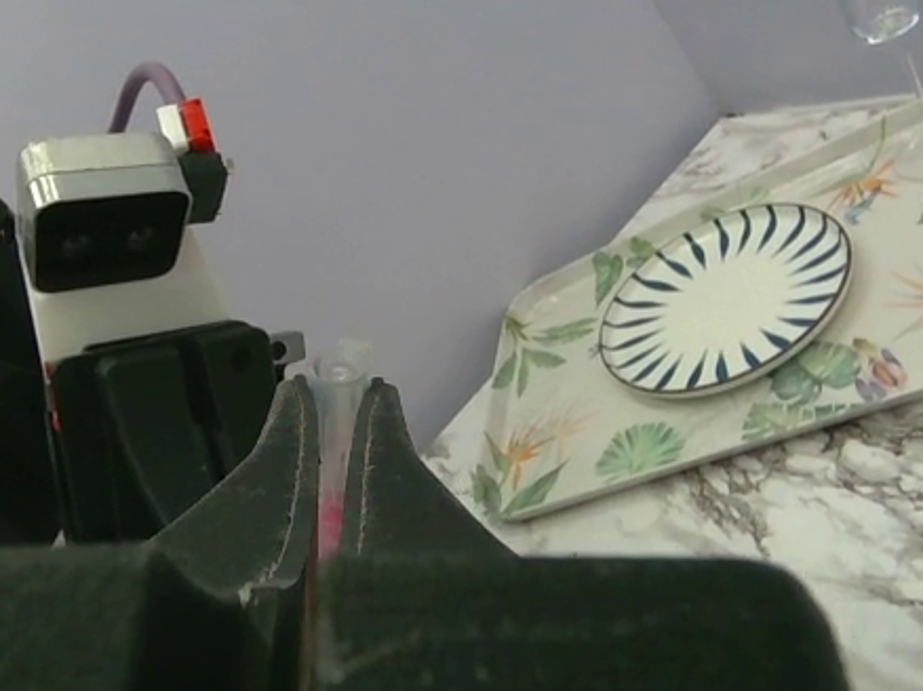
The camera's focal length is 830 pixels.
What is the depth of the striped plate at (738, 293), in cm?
61.0
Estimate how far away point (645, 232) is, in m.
0.800
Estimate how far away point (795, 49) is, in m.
0.784
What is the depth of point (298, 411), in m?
0.126
